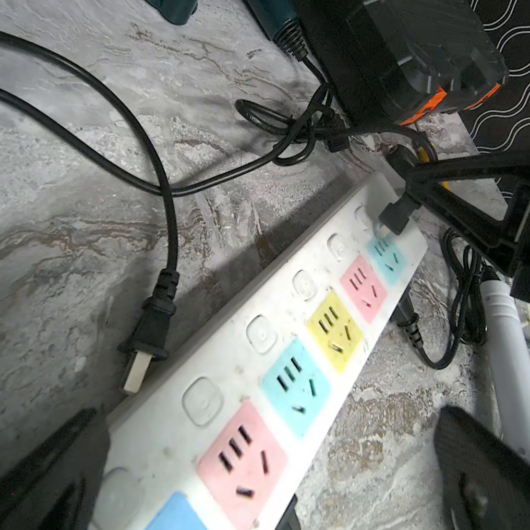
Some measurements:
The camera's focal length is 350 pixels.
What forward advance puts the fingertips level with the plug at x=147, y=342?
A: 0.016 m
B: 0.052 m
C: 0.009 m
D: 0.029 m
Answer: B
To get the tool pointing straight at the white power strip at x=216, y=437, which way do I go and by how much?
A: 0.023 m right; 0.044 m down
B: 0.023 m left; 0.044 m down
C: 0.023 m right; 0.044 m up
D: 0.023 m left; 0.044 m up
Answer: B
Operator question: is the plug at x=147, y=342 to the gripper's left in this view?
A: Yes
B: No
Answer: A
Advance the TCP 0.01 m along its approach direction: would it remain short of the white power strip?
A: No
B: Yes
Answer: B
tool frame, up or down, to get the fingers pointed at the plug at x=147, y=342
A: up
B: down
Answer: B
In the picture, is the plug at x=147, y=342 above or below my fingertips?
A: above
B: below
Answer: A
